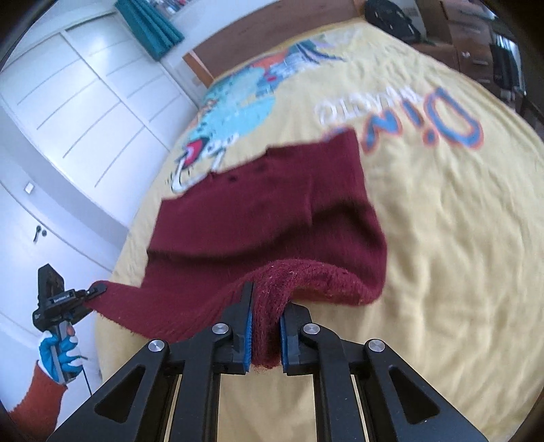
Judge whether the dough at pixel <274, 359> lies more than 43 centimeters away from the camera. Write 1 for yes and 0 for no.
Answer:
not in frame
